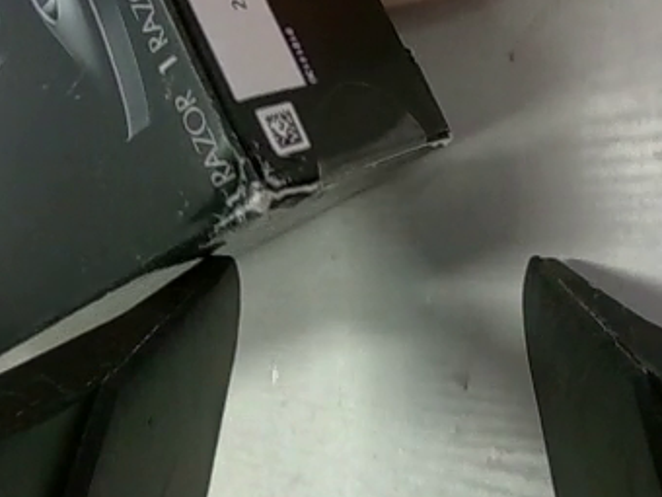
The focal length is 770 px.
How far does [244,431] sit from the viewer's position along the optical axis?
0.674ft

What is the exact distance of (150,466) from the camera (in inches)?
4.00

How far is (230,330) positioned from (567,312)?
63 mm

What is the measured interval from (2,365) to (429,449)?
0.291ft

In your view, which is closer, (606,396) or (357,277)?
(606,396)

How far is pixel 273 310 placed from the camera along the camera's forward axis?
198 millimetres

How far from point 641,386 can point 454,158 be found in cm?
8.8

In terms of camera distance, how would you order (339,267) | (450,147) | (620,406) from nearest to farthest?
(620,406)
(450,147)
(339,267)

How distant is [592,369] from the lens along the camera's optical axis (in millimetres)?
99

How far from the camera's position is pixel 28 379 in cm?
8.9

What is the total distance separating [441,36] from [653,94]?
0.159 feet

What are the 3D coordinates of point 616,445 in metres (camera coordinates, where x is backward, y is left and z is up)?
(-0.090, -0.033, -0.023)

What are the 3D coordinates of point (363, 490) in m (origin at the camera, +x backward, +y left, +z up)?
(-0.183, -0.008, -0.055)

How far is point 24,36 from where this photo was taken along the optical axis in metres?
0.12

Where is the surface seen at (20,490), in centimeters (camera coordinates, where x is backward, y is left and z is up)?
(-6.7, 2.6, -2.0)

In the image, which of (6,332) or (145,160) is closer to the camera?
(145,160)

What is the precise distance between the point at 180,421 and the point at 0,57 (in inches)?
2.46

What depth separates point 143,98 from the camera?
104 millimetres

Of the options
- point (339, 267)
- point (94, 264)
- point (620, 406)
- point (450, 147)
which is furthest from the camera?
point (339, 267)

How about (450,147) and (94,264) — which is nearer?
(94,264)

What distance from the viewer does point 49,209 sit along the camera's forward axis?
12.4 centimetres

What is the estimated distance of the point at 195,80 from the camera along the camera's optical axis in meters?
0.10

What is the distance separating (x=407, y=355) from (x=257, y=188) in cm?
8.6
